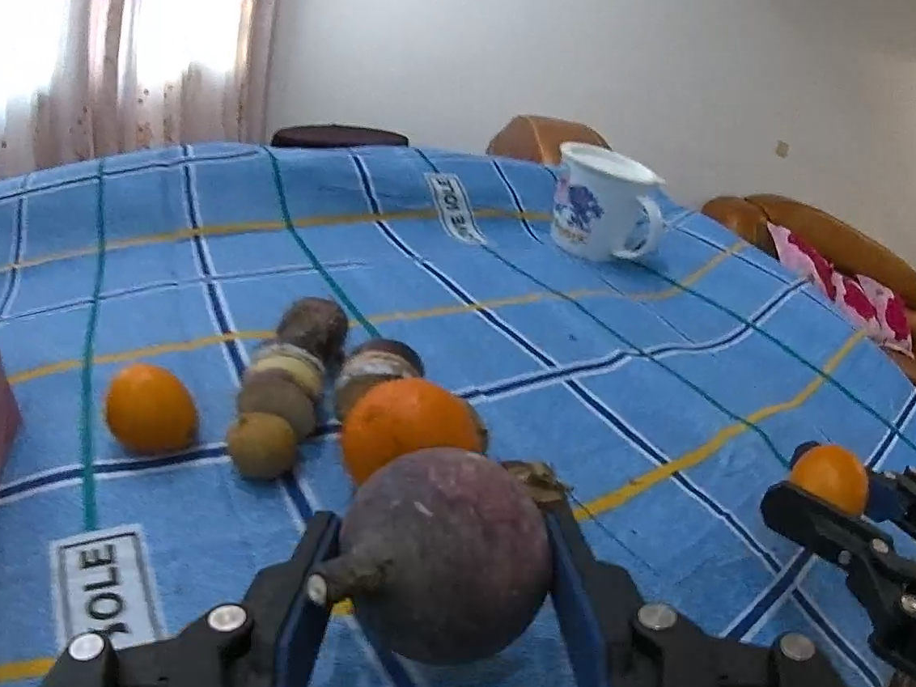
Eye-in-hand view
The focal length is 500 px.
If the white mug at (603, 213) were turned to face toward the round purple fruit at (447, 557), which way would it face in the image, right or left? left
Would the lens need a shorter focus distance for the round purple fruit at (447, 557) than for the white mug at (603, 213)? yes
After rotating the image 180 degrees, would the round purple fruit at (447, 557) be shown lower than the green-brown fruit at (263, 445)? no
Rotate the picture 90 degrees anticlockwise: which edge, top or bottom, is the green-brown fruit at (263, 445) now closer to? bottom
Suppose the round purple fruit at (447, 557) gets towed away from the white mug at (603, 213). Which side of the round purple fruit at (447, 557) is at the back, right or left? right
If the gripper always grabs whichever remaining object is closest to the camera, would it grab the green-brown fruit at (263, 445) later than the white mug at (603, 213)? no
